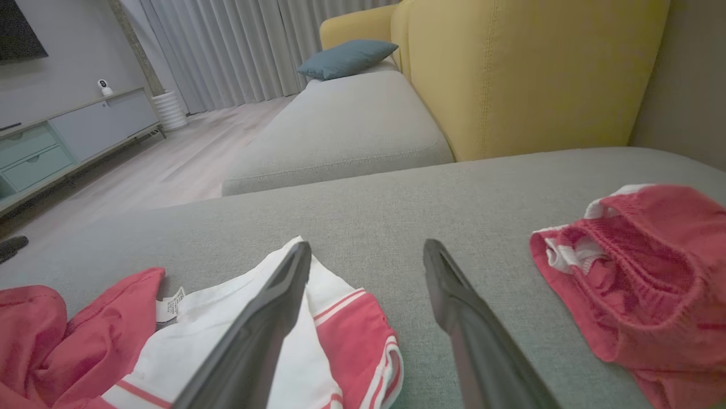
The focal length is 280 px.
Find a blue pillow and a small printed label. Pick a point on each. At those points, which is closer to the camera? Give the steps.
Blue pillow: at (343, 60), depth ≈ 149.9 cm
Small printed label: at (167, 305), depth ≈ 26.4 cm
Comparison: 26.4 < 149.9
Closer to the camera: small printed label
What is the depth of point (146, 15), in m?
3.000
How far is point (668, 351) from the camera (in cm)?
13.7
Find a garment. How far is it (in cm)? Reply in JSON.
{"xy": [631, 263], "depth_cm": 17.7}
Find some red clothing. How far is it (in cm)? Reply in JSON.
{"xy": [64, 359], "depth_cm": 20.3}
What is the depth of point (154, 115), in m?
2.634
